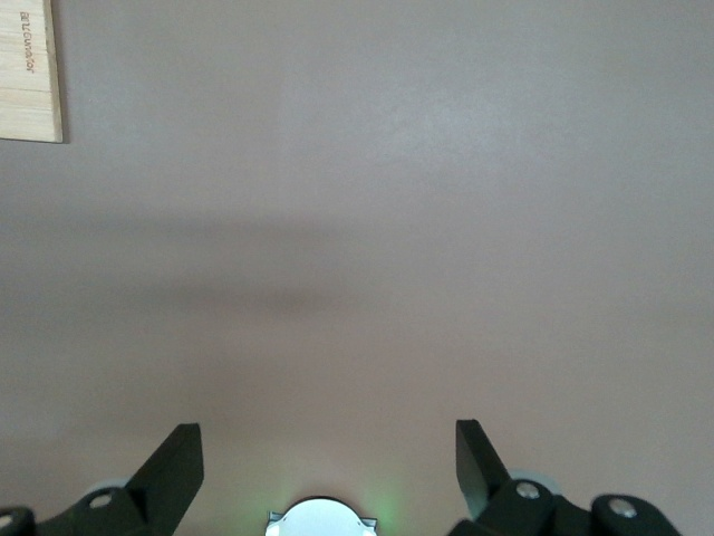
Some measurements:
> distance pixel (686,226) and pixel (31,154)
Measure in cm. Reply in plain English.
The actual distance between pixel (686,226) and pixel (31,154) is close to 91.9 cm.
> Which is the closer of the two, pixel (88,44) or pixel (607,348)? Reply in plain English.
Comparing pixel (88,44) with pixel (607,348), the nearer to the camera is pixel (88,44).
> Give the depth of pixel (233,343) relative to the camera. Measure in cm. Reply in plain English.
From the look of it, pixel (233,343) is 64.9 cm from the camera.
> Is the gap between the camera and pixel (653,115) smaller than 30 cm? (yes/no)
No
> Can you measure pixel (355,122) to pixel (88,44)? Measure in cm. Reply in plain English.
The actual distance between pixel (355,122) and pixel (88,44) is close to 36.2 cm.
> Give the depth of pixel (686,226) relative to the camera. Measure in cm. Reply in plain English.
The z-distance from the camera to pixel (686,226) is 60.5 cm.
